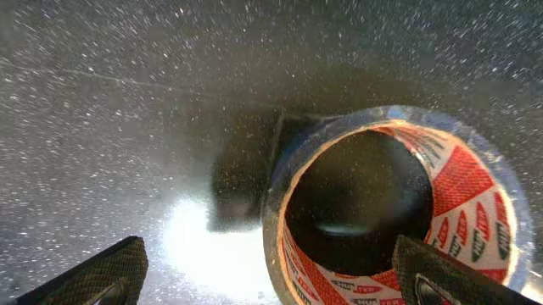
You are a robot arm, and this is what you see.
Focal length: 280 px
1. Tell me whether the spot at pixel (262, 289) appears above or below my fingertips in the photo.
The spot at pixel (262, 289) appears below the fingertips in the photo.
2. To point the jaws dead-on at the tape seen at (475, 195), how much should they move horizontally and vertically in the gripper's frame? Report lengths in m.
Just 0.076 metres right and 0.012 metres up.
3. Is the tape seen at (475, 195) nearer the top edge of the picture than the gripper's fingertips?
Yes.
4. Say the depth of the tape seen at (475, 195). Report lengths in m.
It's 0.102 metres away.
